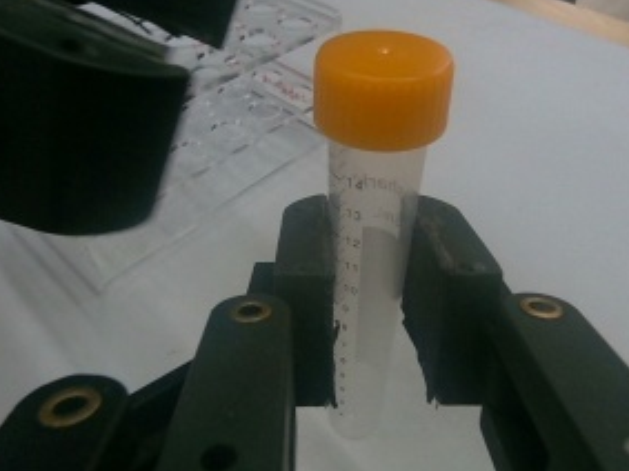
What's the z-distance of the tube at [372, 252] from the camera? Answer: 3.1 in
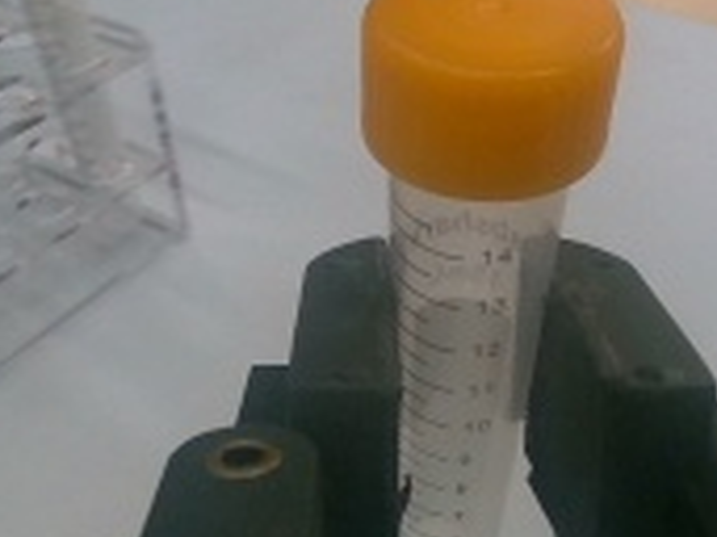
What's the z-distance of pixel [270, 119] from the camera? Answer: 14.6 in
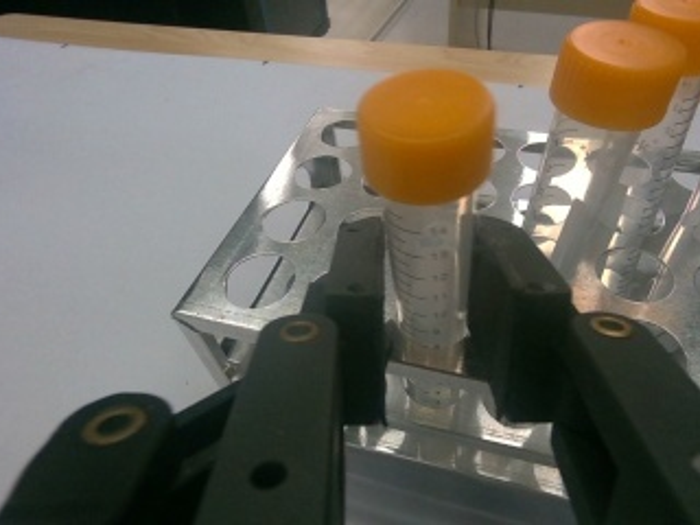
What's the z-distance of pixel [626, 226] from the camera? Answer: 4.5 in
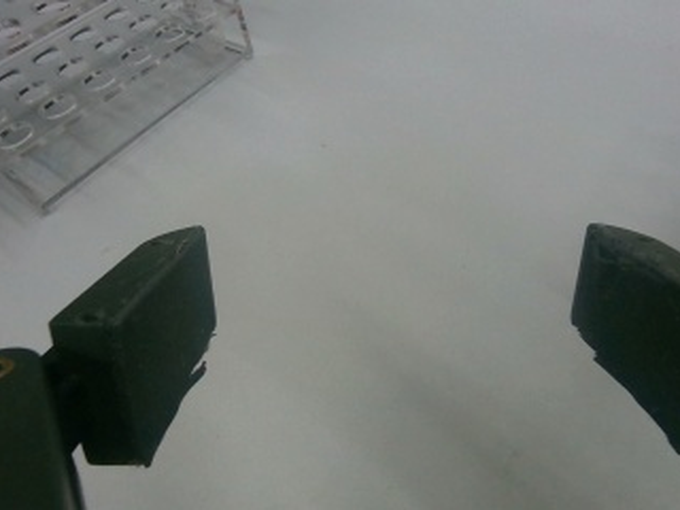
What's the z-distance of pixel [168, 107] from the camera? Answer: 10.6 in
